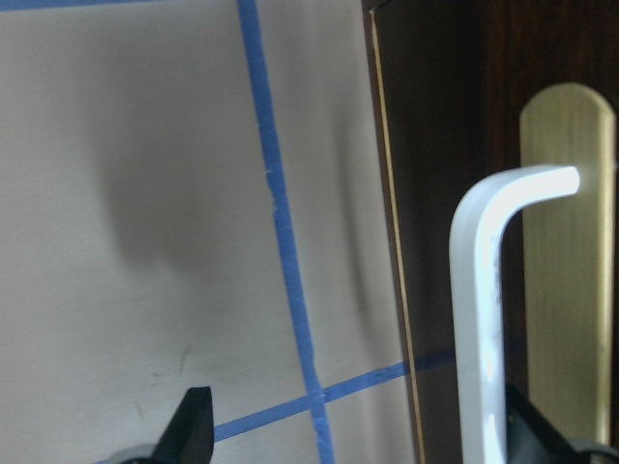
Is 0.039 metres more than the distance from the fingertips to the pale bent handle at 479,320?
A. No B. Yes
A
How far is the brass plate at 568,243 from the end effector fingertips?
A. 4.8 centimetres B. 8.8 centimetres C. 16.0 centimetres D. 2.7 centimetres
B
